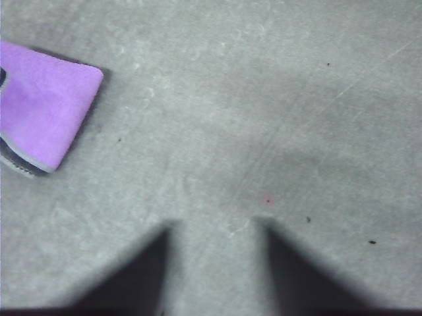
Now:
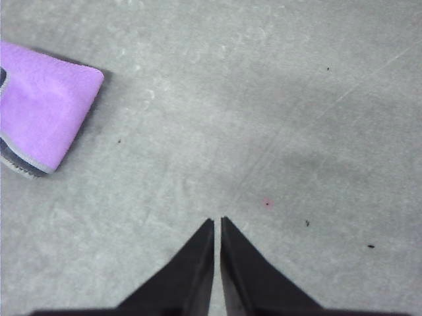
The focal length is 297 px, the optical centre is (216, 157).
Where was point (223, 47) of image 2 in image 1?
[223, 43]
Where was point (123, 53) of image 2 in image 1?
[122, 51]
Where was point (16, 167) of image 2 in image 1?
[17, 167]
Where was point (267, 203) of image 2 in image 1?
[268, 200]
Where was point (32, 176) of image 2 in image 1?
[33, 176]
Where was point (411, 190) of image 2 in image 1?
[412, 185]
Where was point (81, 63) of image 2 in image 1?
[80, 62]
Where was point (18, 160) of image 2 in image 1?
[18, 160]
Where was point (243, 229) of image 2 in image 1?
[244, 226]
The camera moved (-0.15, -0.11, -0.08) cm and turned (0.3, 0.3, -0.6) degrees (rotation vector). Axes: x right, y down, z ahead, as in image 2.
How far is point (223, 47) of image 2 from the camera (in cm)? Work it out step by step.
In image 1: (223, 43)
Lens distortion: small
Without the rotation = (223, 43) rotated by (-0.3, -0.3, 0.6) degrees = (223, 45)
Parallax in y = 45 - 47 = -2 px, too small to triangulate
Estimated depth: about 31.0 cm
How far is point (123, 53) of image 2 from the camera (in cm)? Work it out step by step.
In image 1: (122, 51)
Lens distortion: small
Without the rotation = (122, 51) rotated by (-0.3, -0.3, 0.6) degrees = (122, 52)
Parallax in x = 122 - 123 = -1 px, too small to triangulate
Estimated depth: about 32.3 cm
